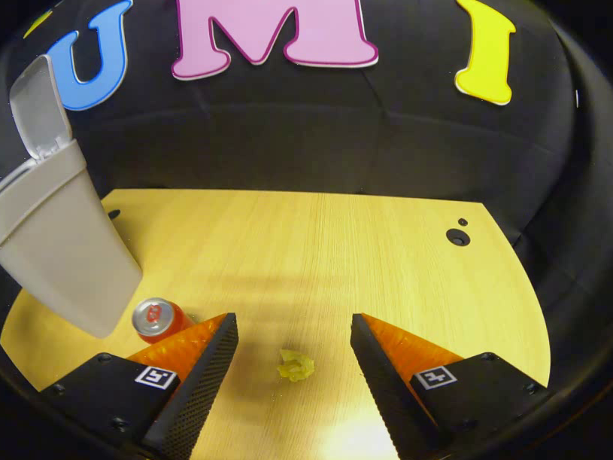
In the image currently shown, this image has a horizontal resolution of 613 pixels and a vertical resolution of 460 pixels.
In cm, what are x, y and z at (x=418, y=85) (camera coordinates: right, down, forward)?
(19.6, -26.9, 30.1)

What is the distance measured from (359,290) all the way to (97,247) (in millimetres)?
370

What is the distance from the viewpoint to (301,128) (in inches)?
15.64

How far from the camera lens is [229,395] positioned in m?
0.20

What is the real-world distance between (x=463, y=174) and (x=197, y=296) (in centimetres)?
57.4

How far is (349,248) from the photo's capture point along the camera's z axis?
39.5 cm

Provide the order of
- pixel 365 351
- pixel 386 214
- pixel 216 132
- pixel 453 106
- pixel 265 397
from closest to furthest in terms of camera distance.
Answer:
pixel 365 351 < pixel 265 397 < pixel 453 106 < pixel 216 132 < pixel 386 214

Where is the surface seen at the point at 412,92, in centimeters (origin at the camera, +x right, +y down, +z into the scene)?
(18.6, -25.8, 31.4)

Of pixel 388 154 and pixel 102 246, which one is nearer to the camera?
pixel 102 246

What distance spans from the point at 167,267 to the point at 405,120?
19.97 inches

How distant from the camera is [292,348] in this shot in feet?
0.84

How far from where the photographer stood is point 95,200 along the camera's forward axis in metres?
0.22

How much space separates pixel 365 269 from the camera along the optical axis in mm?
356

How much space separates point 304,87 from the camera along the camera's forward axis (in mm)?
330

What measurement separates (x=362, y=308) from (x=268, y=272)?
0.15 metres

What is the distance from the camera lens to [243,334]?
0.27m

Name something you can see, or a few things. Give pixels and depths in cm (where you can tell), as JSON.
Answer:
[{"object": "wooden table", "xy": [326, 260], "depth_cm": 37.4}, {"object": "red pop can", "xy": [157, 318], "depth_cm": 18.5}, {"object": "small yellow crumpled paper", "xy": [295, 365], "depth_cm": 23.9}, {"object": "bin", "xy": [53, 245]}]

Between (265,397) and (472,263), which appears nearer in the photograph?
(265,397)
